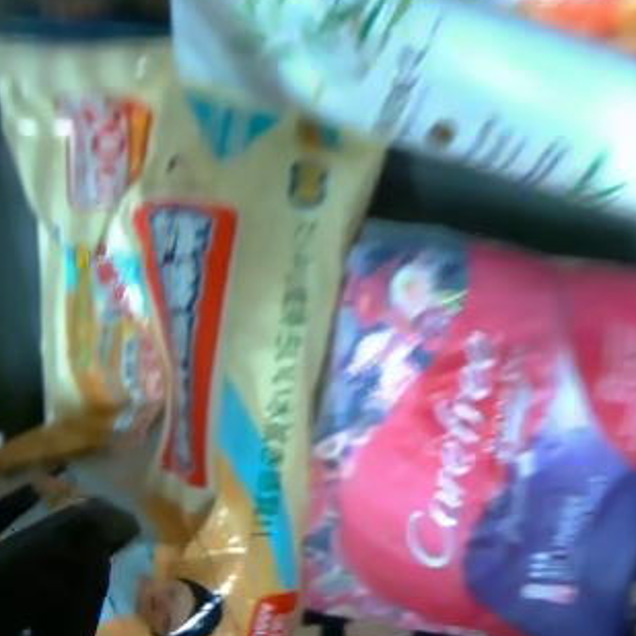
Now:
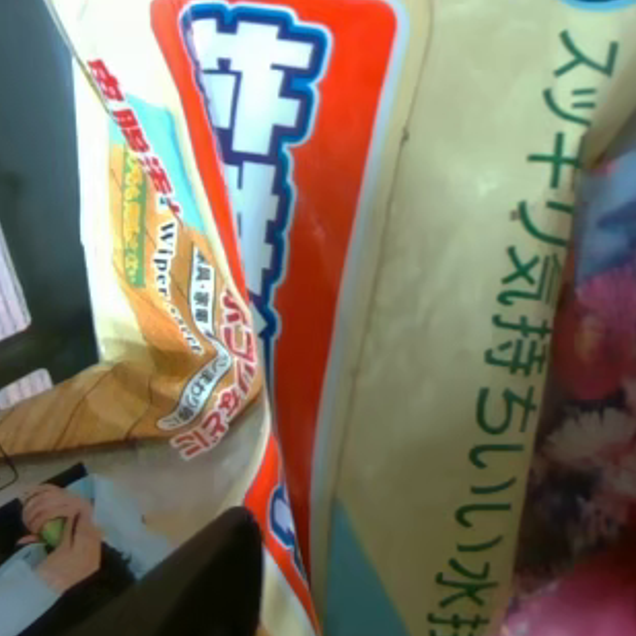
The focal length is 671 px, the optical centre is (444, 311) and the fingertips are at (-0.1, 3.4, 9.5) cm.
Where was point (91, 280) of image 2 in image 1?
[41, 372]
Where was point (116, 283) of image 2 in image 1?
[66, 370]
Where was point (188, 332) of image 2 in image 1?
[115, 389]
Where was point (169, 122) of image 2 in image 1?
[136, 266]
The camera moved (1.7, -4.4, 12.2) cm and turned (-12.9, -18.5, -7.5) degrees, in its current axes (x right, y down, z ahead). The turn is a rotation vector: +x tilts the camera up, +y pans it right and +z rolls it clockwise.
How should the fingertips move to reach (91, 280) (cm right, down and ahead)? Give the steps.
Same point in image 1: (41, 372)
Lens distortion: small
Corrected for the turn = (41, 372) rotated by (12.9, 18.5, 7.5) degrees = (298, 187)
Disparity in x = 298 - 91 = 207 px
Pixels from centre = 298 - 444 = -146 px
Depth = (focal length * move right - pixels from centre * move ahead) / disparity = (671 * 1.7 - (-146) * 12.2) / 207 = (1140.7 - (-1781.2)) / 207 = 2921.9 / 207 = 14.1 cm
Right of the camera = (x - centre x) * depth / focal length = (91 - 444) * 14.1 / 671 = -7.4 cm
Down from the camera = (y - centre y) * depth / focal length = (280 - 311) * 14.1 / 671 = -0.7 cm
From the fingertips = (right, down, depth) - fingertips = (-7.4, -0.7, 14.1) - (-0.1, 3.4, 9.5) = (-7.3, -4.1, 4.6) cm
If I closed now, would that point be between the fingertips? no
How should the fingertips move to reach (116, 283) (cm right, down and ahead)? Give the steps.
Same point in image 1: (66, 370)
Lens distortion: small
Corrected for the turn = (66, 370) rotated by (12.9, 18.5, 7.5) degrees = (318, 188)
Disparity in x = 318 - 116 = 202 px
Pixels from centre = 318 - 444 = -126 px
Depth = (focal length * move right - pixels from centre * move ahead) / disparity = (671 * 1.7 - (-126) * 12.2) / 202 = (1140.7 - (-1537.2)) / 202 = 2677.9 / 202 = 13.3 cm
Right of the camera = (x - centre x) * depth / focal length = (116 - 444) * 13.3 / 671 = -6.5 cm
Down from the camera = (y - centre y) * depth / focal length = (283 - 311) * 13.3 / 671 = -0.6 cm
From the fingertips = (right, down, depth) - fingertips = (-6.5, -0.6, 13.3) - (-0.1, 3.4, 9.5) = (-6.4, -4.0, 3.8) cm
If I closed now, would that point be between the fingertips? no
